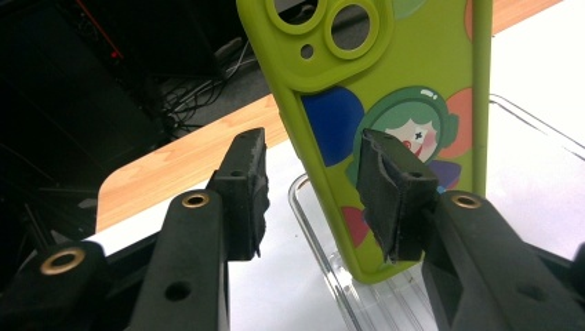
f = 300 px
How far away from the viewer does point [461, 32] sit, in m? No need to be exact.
Point [461, 32] sits about 0.10m away.
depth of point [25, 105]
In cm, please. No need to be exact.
Estimated at 92cm.
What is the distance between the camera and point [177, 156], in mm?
It's about 305mm away.
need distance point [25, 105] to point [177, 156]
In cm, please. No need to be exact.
Just about 95cm.
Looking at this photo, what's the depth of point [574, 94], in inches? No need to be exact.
I'd estimate 8in.
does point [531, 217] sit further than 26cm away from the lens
no
